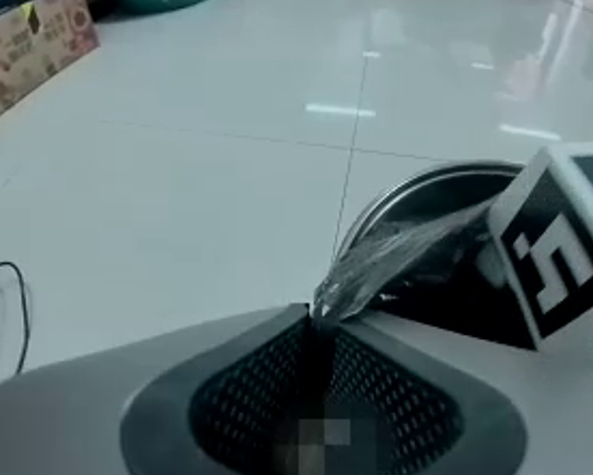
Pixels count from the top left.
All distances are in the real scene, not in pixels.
- Between the spot at (112, 185) and the spot at (385, 162), what's the distance?
- 23.1 in
- Need the closer of the spot at (192, 74) and the spot at (112, 185) to the camera.
- The spot at (112, 185)
- Depth check: which is nearer the camera, the spot at (385, 162) or the spot at (87, 293)?
- The spot at (87, 293)
- Looking at this photo, is the spot at (323, 35) or the spot at (63, 142) farther from where the picture was taken?
- The spot at (323, 35)
- depth from camera for the spot at (196, 132)
- 29.2 in
